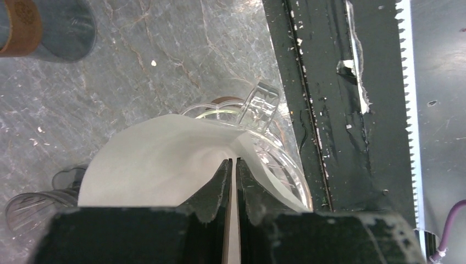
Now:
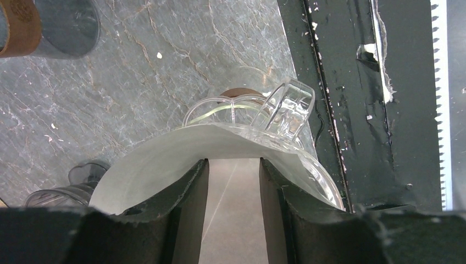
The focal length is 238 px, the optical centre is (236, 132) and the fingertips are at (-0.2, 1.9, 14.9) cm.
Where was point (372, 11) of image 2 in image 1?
[350, 31]
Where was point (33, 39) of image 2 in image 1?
[33, 41]
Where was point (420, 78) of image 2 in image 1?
[392, 92]
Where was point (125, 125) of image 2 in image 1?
[115, 129]
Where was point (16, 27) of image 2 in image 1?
[18, 29]
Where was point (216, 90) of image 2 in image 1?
[207, 98]
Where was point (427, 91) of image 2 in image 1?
[398, 103]
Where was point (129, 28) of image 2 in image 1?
[125, 36]
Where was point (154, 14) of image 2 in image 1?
[150, 24]
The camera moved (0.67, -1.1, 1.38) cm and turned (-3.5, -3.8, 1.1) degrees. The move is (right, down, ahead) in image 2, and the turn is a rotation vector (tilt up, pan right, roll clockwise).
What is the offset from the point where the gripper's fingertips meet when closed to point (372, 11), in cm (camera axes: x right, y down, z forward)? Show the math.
Match in image 1: (350, 31)
Lens distortion: small
Without the rotation = (350, 31) rotated by (3.5, 3.8, -1.1) degrees = (372, 7)
Disparity in y = 7 - 11 = -4 px, too small to triangulate
Estimated depth ≈ 24.5 cm
Right of the camera ≈ 14.2 cm
Down from the camera ≈ -12.6 cm
From the fingertips = (right, down, depth) - fingertips = (14.2, -12.6, 24.5) - (-0.2, 1.9, 14.9) = (14.4, -14.5, 9.6) cm
Is that point where the fingertips would close? no
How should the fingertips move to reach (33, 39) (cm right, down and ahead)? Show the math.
Match in image 1: (33, 41)
Lens distortion: small
Without the rotation = (33, 41) rotated by (3.5, 3.8, -1.1) degrees = (53, 33)
Disparity in x = 53 - 33 = 20 px
Pixels from centre = 53 - 236 = -183 px
Depth = (focal length × move right - pixels from centre × move ahead) / disparity = (238 × 0.67 - (-183) × 1.38) / 20 = (159.46 - (-252.54)) / 20 = 412 / 20 = 20.6 cm
Right of the camera ≈ -17.8 cm
Down from the camera ≈ -8.1 cm
From the fingertips = (right, down, depth) - fingertips = (-17.8, -8.1, 20.6) - (-0.2, 1.9, 14.9) = (-17.6, -10.0, 5.7) cm
Is that point where the fingertips would close? no
